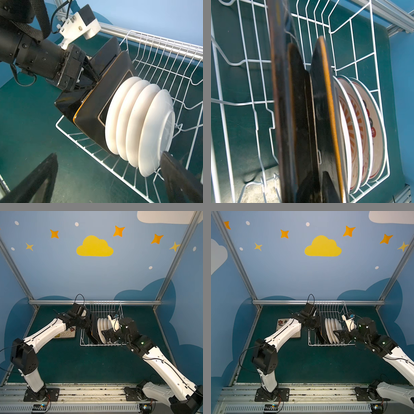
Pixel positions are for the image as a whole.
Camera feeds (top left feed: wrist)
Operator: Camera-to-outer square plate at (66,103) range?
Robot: Approx. 22.6 cm
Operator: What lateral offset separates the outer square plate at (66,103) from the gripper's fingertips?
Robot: Left 7.7 cm
